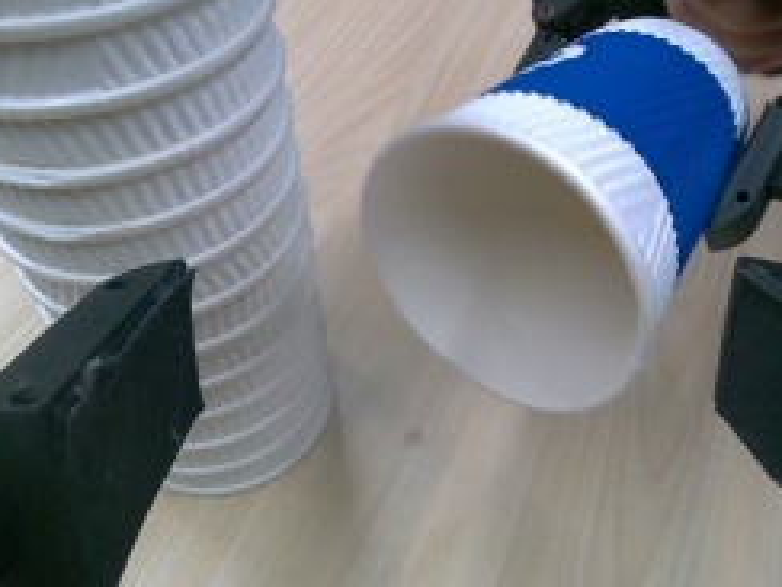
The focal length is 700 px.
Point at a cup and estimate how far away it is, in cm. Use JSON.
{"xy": [540, 197], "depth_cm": 14.9}
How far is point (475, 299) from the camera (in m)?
0.175
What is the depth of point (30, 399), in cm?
6.7
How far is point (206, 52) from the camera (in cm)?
13.1
